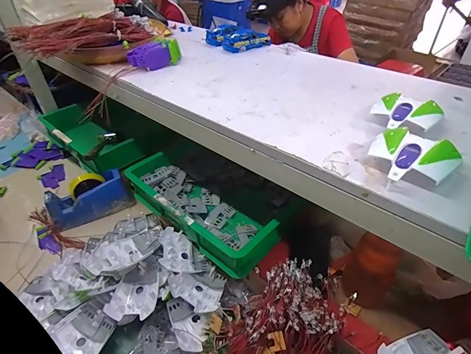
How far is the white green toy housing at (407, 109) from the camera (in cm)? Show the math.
Endpoints: (370, 108), (444, 113)
Real size: about 10.7 cm
Size in the image = sqrt((444 - 370)^2 + (113 - 108)^2) = 74 px
Focal length: about 290 px
Distance = focal length * real size / size in the image = 290 * 10.7 / 74 = 41.9 cm
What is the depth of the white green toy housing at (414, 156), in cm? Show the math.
Endpoints: (371, 144), (454, 169)
Real size: about 10.3 cm
Size in the image = sqrt((454 - 371)^2 + (169 - 144)^2) = 87 px
Distance = focal length * real size / size in the image = 290 * 10.3 / 87 = 34.3 cm
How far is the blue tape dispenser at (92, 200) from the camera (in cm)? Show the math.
Endpoints: (48, 213), (128, 187)
Real size: about 22.9 cm
Size in the image = sqrt((128 - 48)^2 + (213 - 187)^2) = 84 px
Distance = focal length * real size / size in the image = 290 * 22.9 / 84 = 79.1 cm
